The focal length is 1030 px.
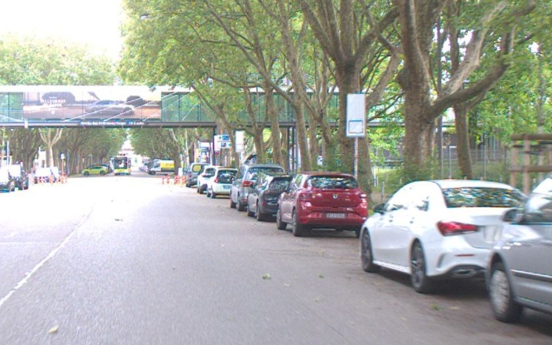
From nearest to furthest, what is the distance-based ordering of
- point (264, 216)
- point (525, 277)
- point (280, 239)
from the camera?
point (525, 277)
point (280, 239)
point (264, 216)

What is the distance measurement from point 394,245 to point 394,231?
20cm

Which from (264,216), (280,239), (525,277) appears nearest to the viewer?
(525,277)

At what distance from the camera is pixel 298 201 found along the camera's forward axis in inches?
979

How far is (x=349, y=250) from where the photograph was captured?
2070cm

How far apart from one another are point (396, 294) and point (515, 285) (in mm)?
2695

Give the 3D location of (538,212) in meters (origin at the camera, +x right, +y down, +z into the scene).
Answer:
(2.66, 0.39, 10.82)

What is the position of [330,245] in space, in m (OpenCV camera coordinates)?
(1.12, 1.45, 21.62)

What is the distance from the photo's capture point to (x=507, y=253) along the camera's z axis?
1107 centimetres

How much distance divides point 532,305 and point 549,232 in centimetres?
77

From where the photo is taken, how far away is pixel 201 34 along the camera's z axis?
56962 millimetres

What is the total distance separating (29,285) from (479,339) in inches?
240

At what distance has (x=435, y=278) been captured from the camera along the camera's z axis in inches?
533

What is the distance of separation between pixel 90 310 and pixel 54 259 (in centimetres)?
616

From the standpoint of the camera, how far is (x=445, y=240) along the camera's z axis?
13272 mm

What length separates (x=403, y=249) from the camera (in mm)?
14690

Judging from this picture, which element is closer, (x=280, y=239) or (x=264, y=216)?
(x=280, y=239)

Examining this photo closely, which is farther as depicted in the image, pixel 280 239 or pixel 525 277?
pixel 280 239

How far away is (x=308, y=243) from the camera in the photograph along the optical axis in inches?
883

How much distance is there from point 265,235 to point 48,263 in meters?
9.01

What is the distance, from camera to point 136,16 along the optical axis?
51.6m

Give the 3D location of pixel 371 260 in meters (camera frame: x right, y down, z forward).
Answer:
(1.49, 1.32, 16.49)
